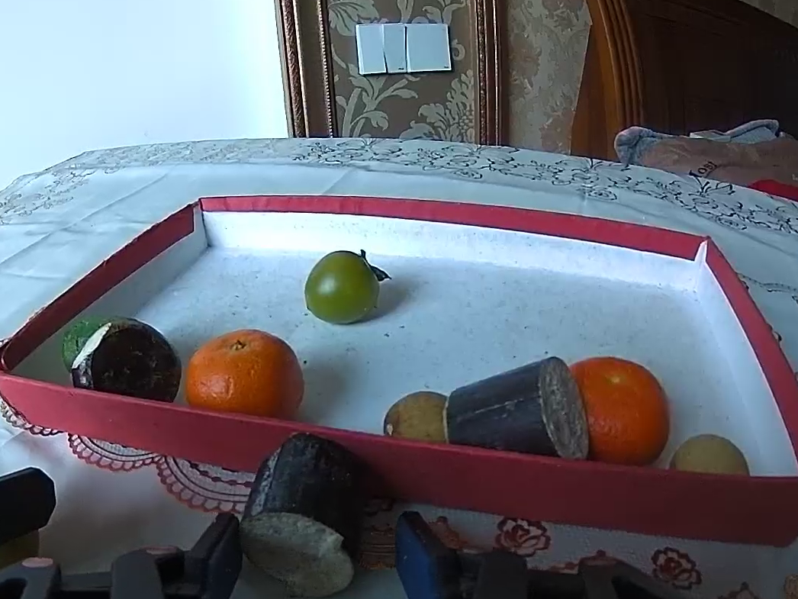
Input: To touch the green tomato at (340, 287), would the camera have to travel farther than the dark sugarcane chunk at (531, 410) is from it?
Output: yes
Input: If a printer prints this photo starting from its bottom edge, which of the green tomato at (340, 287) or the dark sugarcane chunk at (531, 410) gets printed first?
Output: the dark sugarcane chunk
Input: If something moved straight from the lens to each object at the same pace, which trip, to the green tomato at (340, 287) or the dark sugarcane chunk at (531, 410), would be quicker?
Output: the dark sugarcane chunk
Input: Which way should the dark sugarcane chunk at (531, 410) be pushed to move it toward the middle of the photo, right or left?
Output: left
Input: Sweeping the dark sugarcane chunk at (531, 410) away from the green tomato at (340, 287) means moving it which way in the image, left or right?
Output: right
